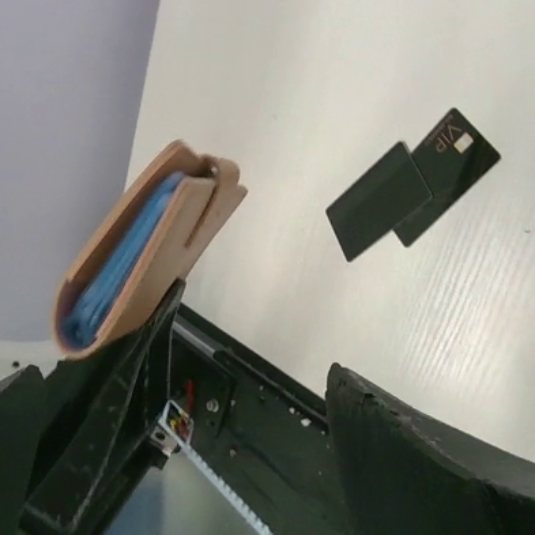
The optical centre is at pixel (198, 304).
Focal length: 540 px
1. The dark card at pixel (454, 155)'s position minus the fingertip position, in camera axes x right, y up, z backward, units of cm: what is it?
[17.5, 12.0, -20.6]
